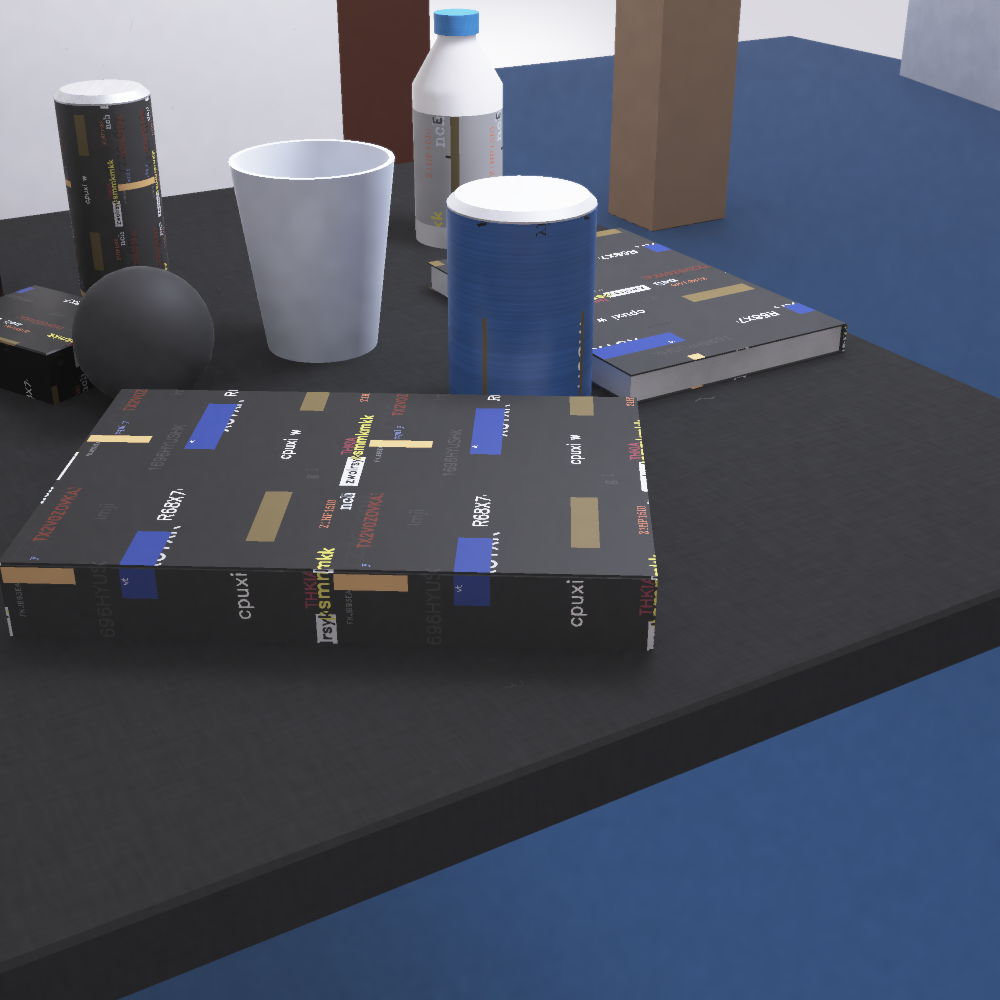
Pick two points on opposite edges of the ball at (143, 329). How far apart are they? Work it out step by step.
Real size ≈ 6.9 cm
Opposite edges: (72, 338), (212, 321)
Size in the image = sqrt((212 - 72)^2 + (338 - 321)^2) = 141 px
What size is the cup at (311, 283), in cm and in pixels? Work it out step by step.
Real size ≈ 13.0 cm
Opposite edges: (311, 140), (311, 362)
Size in the image = 362 - 140 = 222 px
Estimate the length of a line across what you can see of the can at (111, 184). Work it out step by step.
Real size ≈ 5.2 cm
Opposite edges: (67, 191), (159, 178)
Size in the image = sqrt((159 - 67)^2 + (191 - 178)^2) = 93 px
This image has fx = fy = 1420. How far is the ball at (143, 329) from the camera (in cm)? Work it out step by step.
Distance = focal length * real size / size in the image = 1420 * 6.9 / 141 = 69.5 cm
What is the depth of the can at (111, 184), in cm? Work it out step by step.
Distance = focal length * real size / size in the image = 1420 * 5.2 / 93 = 79.4 cm
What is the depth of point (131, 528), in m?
0.549
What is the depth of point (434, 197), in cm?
96.4
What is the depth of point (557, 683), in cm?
51.2
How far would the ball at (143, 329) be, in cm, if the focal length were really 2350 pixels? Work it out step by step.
Distance = focal length * real size / size in the image = 2350 * 6.9 / 141 = 115.0 cm
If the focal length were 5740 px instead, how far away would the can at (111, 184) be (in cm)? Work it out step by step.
Distance = focal length * real size / size in the image = 5740 * 5.2 / 93 = 320.9 cm
